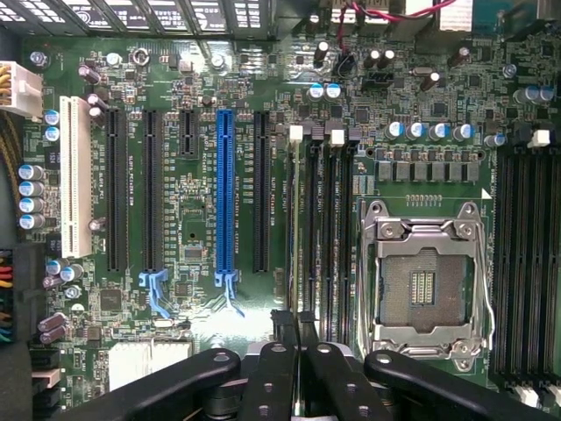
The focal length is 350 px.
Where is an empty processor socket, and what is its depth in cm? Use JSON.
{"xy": [424, 272], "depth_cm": 20.1}
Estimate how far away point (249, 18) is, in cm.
17.3
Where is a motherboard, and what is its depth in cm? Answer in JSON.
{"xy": [194, 185], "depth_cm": 19.7}
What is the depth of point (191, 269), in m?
0.199
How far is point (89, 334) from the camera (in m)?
0.198
